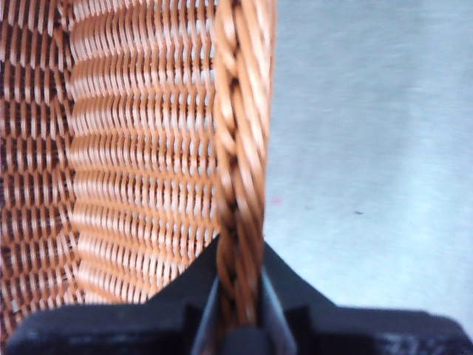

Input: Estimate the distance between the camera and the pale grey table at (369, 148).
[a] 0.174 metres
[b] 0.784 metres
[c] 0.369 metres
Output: [c]
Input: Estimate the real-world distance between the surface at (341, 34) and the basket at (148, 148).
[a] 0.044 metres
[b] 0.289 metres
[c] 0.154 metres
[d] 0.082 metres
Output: [b]
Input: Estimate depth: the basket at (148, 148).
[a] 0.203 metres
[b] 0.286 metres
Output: [a]
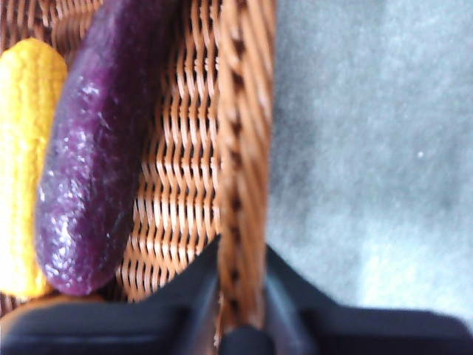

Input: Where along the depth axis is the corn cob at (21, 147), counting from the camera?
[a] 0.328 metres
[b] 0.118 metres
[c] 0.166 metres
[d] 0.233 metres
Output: [c]
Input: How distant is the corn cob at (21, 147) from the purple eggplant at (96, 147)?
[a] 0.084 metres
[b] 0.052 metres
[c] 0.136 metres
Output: [b]
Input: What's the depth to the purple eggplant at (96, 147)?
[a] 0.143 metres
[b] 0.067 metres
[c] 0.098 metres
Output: [a]
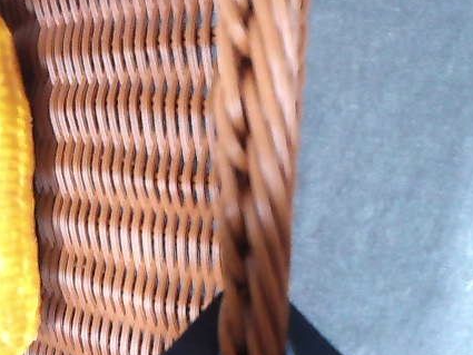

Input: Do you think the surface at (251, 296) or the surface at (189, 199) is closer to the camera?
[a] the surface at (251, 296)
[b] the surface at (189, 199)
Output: [a]
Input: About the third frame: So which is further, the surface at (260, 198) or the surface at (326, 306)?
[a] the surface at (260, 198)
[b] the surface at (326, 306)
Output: [b]
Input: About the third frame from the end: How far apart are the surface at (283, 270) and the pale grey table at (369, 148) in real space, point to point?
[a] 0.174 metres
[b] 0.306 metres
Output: [b]
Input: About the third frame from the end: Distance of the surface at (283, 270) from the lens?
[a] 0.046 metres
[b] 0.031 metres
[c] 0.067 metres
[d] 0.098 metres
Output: [d]
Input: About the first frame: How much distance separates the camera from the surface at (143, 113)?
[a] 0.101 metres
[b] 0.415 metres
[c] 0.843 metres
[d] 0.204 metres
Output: [d]
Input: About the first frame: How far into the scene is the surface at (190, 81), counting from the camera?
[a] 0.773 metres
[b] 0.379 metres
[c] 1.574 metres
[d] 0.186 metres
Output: [d]
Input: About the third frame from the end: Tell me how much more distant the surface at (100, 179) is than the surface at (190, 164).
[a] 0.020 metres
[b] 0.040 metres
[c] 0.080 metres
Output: [b]
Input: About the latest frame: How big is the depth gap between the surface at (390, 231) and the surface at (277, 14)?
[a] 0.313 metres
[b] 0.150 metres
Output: [b]
